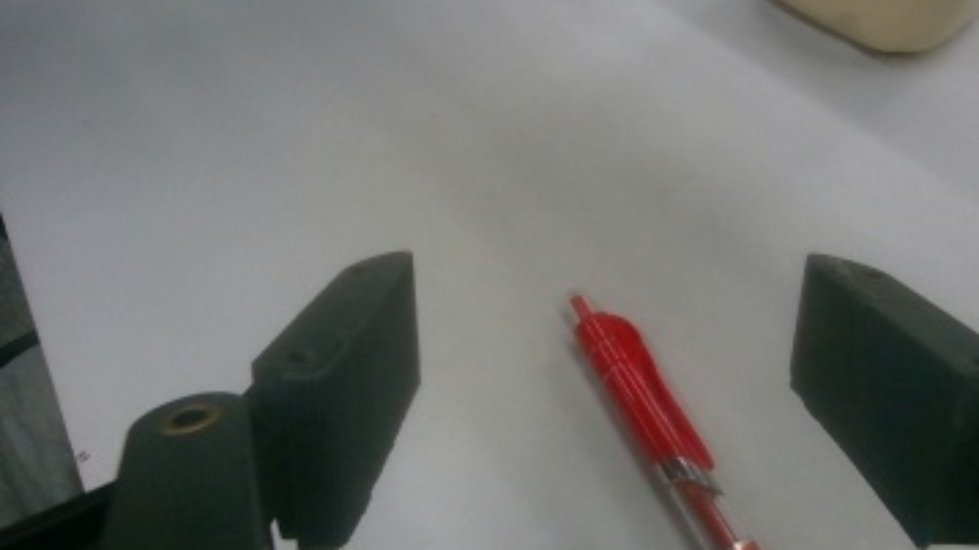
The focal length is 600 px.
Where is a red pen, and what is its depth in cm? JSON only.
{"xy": [665, 436], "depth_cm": 14.8}
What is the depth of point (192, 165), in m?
0.216
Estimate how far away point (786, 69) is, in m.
0.234
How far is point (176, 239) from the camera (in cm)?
19.8
